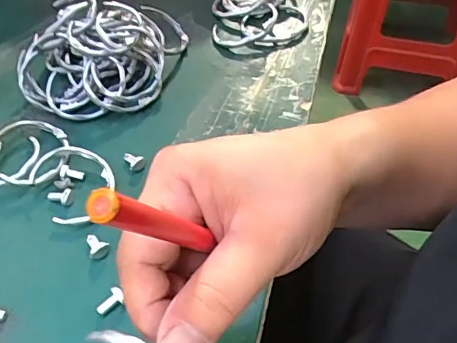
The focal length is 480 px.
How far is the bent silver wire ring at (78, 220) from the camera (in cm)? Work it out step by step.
Edge pixels: (32, 174), (113, 174)
Physical size ≈ 6.0 cm
Size in the image = 113 - 32 = 81 px
Depth = focal length · physical size / size in the image = 480 · 6.0 / 81 = 35.6 cm
